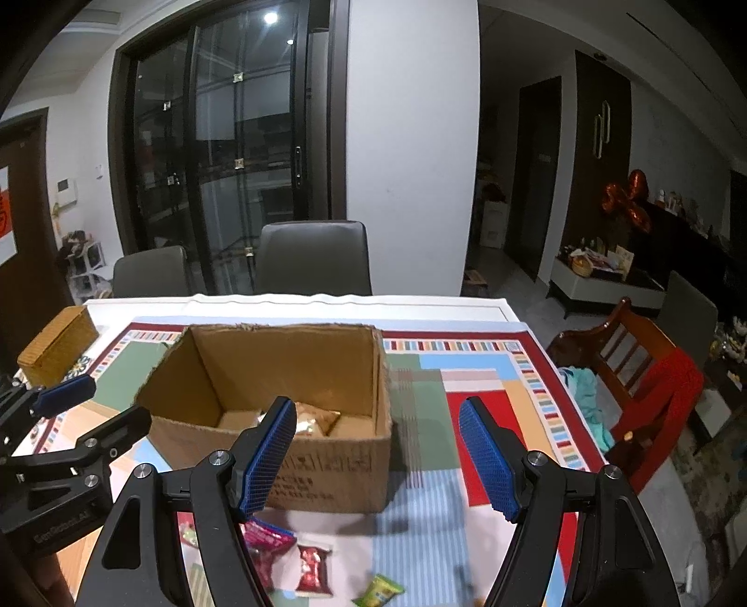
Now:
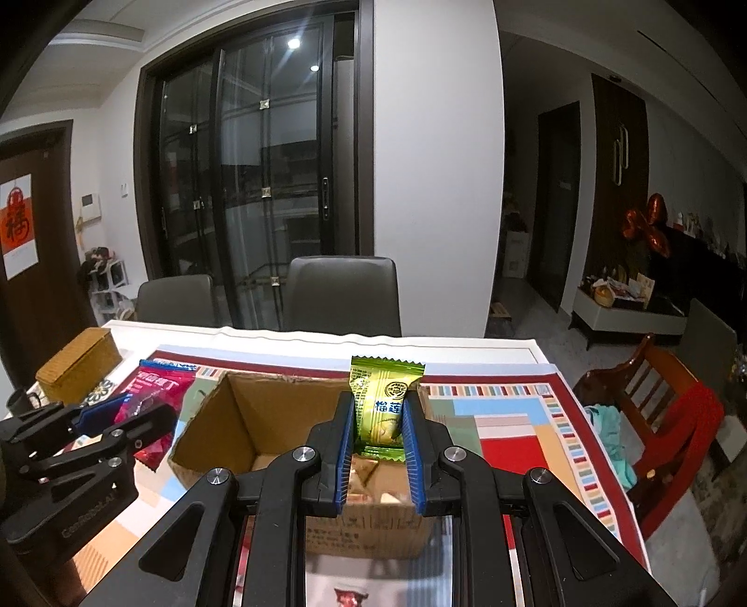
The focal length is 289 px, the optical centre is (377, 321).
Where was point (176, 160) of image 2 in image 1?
[151, 138]
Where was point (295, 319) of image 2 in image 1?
[266, 284]
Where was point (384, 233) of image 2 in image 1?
[356, 200]
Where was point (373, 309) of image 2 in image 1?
[343, 271]
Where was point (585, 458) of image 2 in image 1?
[556, 414]
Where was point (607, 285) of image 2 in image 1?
[585, 256]
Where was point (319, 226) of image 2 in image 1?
[293, 197]
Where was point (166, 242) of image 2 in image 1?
[142, 220]
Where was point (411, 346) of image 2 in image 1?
[379, 304]
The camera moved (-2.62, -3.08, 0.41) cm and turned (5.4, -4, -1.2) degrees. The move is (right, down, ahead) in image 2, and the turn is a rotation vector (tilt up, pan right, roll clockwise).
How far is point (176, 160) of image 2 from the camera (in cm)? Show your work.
In image 1: (151, 138)
Lens distortion: too large to triangulate
Estimated depth ≈ 127.8 cm
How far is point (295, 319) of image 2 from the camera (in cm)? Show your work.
In image 1: (266, 284)
Lens distortion: small
With the camera's turn undone = (266, 284) rotated by (-5.4, 4, 1.2) degrees = (290, 310)
Shift in y = 310 − 319 = -9 px, too small to triangulate
Estimated depth ≈ 91.9 cm
